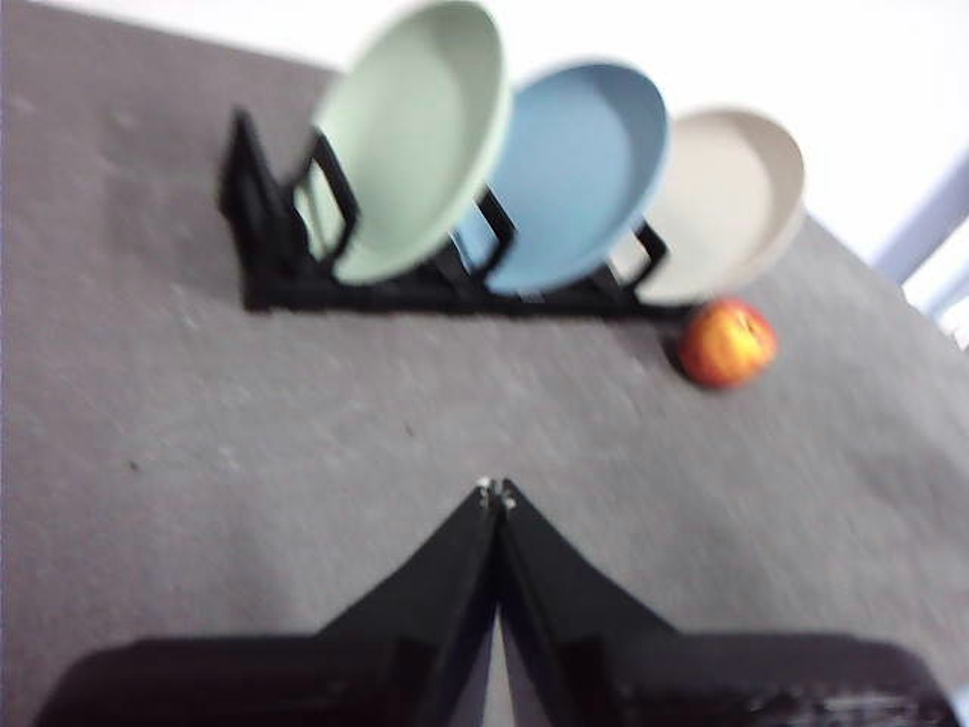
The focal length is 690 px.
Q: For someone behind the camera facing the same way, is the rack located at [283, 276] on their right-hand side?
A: No.
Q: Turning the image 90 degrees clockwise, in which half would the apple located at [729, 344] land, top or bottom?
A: Bottom.
